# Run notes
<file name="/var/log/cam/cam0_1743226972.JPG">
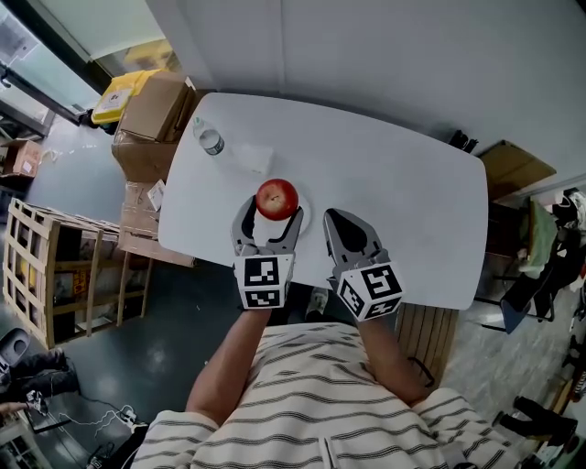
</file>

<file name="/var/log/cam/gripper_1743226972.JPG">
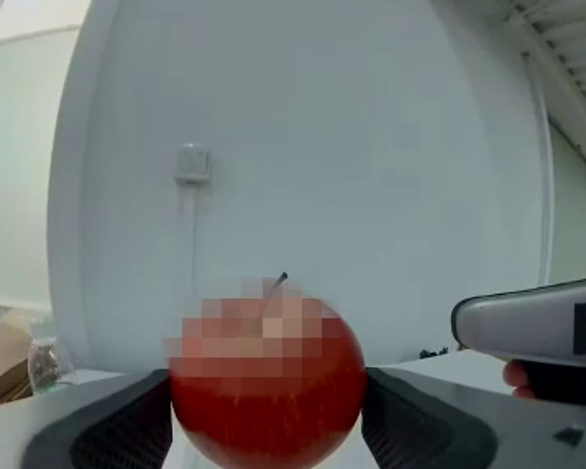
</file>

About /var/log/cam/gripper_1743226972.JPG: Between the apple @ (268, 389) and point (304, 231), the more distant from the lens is point (304, 231).
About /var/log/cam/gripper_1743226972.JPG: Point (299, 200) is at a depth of 66.3 cm.
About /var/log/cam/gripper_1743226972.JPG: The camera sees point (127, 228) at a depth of 52.2 cm.
